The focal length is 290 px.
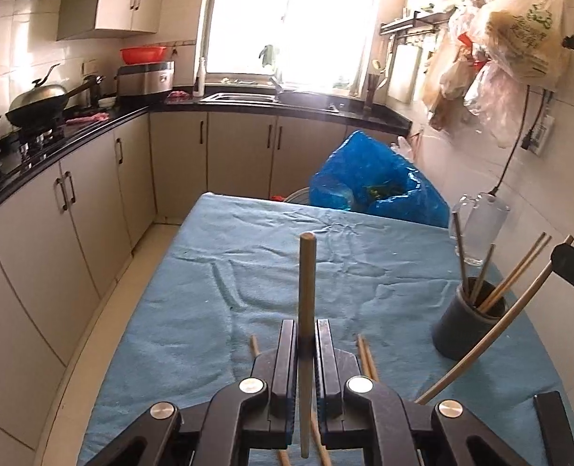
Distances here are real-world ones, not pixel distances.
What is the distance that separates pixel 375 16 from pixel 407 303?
196.8cm

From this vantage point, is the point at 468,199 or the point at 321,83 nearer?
the point at 468,199

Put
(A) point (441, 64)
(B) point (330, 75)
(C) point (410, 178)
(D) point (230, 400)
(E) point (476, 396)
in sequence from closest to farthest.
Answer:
(D) point (230, 400) → (E) point (476, 396) → (C) point (410, 178) → (A) point (441, 64) → (B) point (330, 75)

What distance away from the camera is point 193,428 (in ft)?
0.206

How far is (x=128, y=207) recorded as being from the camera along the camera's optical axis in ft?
4.520

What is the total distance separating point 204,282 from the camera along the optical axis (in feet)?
1.383

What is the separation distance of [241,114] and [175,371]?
53.89 inches

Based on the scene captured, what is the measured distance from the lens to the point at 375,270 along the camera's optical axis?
49.4 cm

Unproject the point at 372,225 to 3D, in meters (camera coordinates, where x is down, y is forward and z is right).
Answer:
(-0.018, 0.629, 0.190)

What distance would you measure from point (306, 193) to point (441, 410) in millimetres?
900

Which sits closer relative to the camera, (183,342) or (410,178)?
(183,342)

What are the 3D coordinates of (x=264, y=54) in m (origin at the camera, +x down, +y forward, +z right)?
(-1.098, 1.529, -0.154)

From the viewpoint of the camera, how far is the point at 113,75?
1.525 meters

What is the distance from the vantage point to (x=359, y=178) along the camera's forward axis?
0.897 meters

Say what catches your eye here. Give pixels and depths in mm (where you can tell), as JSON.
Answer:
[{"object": "wrinkled blue cloth", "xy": [233, 287], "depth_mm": 421}, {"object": "pale wooden chopstick", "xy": [307, 287]}, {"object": "dark grey cylindrical holder", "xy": [474, 325], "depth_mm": 300}]

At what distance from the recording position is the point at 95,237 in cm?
107.2

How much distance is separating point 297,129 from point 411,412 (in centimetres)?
151.3

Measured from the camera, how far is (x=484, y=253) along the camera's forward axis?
1.777 ft
